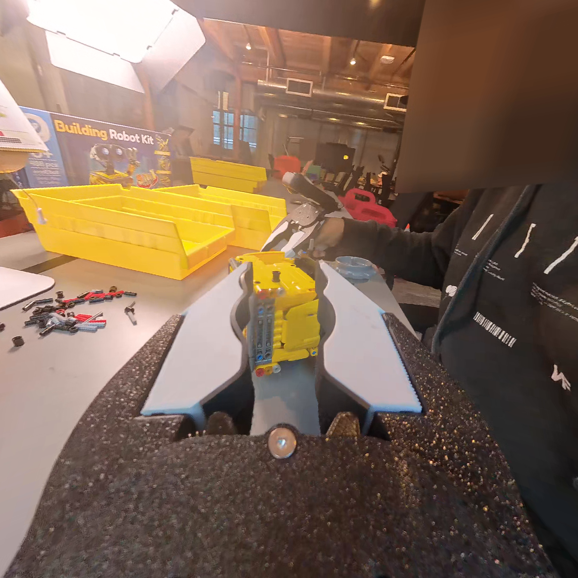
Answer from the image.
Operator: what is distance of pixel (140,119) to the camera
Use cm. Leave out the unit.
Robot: 62.8
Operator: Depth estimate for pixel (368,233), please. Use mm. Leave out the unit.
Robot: 504
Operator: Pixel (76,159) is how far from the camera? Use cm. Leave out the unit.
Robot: 50.8
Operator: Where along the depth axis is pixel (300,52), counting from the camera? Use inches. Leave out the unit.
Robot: 186.1
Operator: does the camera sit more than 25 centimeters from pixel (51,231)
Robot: yep
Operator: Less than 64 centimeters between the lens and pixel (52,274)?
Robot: yep
